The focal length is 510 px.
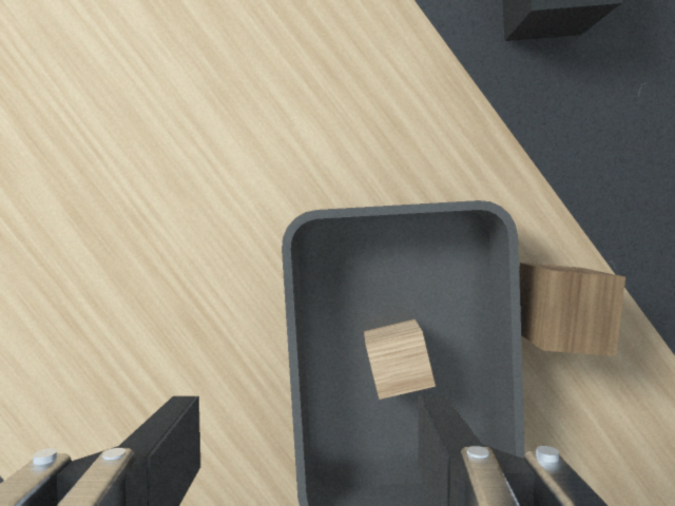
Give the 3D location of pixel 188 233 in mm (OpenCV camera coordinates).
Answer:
(-83, -11, 283)

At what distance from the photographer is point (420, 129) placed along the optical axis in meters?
0.276

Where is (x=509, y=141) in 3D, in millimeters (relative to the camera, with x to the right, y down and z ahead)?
(94, -60, 275)

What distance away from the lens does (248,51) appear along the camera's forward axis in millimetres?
275

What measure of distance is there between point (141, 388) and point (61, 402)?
0.048m

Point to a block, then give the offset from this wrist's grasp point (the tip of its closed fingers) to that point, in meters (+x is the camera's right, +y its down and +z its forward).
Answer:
[571, 308], offset (0.118, -0.029, 0.081)

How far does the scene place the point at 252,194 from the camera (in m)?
0.280

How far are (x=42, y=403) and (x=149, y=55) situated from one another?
20.6 cm

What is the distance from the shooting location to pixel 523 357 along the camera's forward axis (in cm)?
28.3

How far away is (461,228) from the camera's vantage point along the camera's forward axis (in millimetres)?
276

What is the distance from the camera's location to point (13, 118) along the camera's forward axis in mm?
281

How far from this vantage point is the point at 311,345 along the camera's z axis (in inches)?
11.13

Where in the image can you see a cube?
[399,358]

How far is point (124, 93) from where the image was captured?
0.913 ft

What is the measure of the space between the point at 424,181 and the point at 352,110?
0.055m

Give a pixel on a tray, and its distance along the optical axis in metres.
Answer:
[388,288], 0.279 metres

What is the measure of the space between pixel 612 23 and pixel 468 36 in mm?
76
